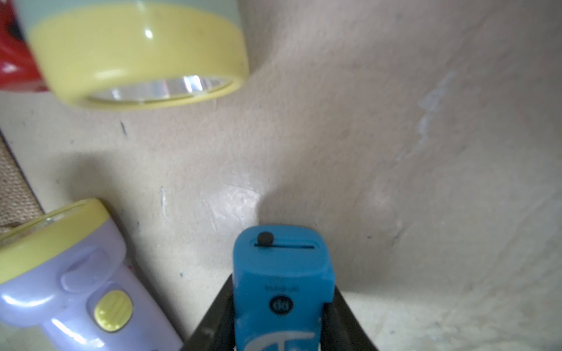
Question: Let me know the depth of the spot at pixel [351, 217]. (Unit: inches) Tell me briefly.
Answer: I'd say 3.3 inches.

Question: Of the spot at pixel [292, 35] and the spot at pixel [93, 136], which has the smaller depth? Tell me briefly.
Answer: The spot at pixel [292, 35] is in front.

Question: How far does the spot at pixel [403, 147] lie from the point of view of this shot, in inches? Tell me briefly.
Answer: The depth is 2.8 inches.

